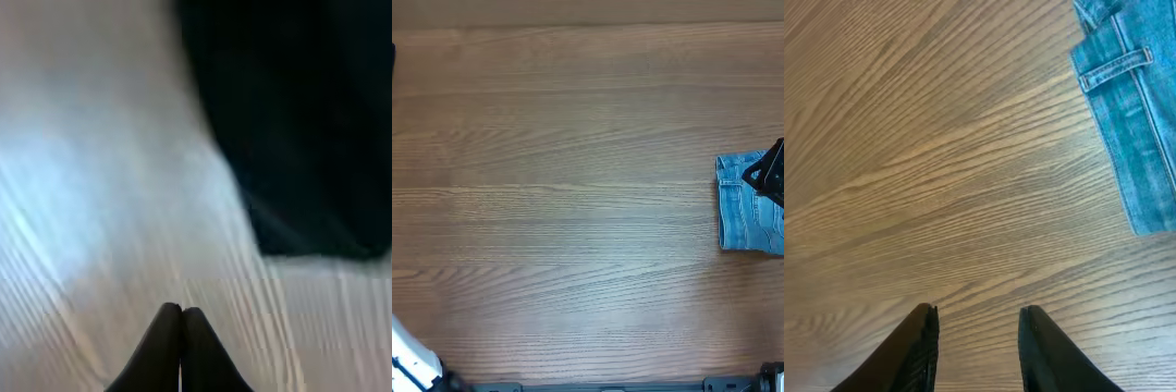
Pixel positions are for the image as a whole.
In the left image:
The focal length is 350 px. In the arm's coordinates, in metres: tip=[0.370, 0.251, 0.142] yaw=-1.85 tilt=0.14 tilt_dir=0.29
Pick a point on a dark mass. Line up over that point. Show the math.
Dark mass: at (356, 109)
Spot straight below the gripper: (200, 173)
Gap right in the image ≈ 0.095 m
Gap up in the image ≈ 0.044 m
Image right, in the arm's axes = (cos(yaw), sin(yaw)) = (cos(-1.85), sin(-1.85)) = (-0.276, -0.961)
Image up, in the arm's axes = (-sin(yaw), cos(yaw)) = (0.961, -0.276)
Move = gap right * image right + gap up * image up = 0.095 * (-0.276, -0.961) + 0.044 * (0.961, -0.276) = (0.016, -0.103) m
Target = tip + move = (0.370, 0.251) + (0.016, -0.103) = (0.386, 0.148) m
Length of the move = sqrt(0.016^2 + (-0.103)^2) = 0.104 m
Lined up before moving (within 0.02 m)? 0.104 >= 0.02, so no
